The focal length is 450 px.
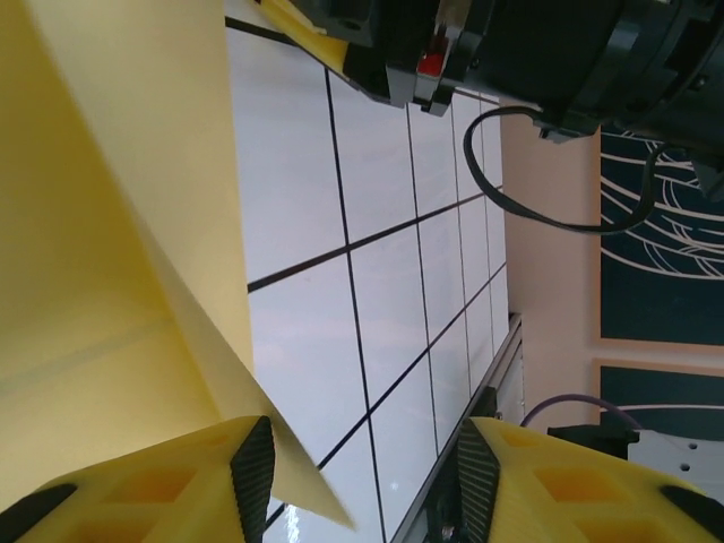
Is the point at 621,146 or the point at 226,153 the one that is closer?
the point at 226,153

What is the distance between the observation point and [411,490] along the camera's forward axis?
323 millimetres

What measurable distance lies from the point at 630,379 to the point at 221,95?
687 millimetres

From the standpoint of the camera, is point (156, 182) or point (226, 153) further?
point (226, 153)

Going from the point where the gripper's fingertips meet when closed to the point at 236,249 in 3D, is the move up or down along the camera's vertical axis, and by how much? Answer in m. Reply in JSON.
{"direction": "up", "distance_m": 0.044}

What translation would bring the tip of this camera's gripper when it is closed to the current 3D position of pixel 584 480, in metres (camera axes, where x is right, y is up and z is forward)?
(0.034, 0.002, -0.024)

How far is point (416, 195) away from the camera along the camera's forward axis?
12.85 inches

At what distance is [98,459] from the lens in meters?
0.126

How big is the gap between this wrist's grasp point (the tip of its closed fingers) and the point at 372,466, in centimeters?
19.5

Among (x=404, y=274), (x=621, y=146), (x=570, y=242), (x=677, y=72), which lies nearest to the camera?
(x=677, y=72)

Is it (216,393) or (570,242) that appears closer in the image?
(216,393)

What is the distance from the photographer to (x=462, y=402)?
42.7 cm

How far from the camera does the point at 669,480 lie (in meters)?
0.065

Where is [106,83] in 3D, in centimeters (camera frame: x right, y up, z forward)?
(-7.3, 5.5, 12.7)

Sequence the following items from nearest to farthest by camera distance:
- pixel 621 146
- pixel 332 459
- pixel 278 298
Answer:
pixel 278 298 < pixel 332 459 < pixel 621 146

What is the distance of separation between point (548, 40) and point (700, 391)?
675 millimetres

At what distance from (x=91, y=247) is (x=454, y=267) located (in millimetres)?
321

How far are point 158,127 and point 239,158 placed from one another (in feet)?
0.117

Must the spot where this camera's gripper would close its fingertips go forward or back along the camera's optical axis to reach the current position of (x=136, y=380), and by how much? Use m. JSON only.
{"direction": "forward", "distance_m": 0.041}

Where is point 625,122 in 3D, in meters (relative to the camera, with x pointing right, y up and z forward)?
(0.082, 0.047, 0.136)

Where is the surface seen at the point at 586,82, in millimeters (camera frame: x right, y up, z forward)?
(65, 55, 126)

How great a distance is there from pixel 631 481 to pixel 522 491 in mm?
17

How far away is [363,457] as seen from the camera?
0.854 ft

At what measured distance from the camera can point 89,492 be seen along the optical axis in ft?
0.203

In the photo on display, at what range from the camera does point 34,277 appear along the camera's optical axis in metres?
0.111

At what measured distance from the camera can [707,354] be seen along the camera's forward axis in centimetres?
59.0

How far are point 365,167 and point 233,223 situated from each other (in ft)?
0.368
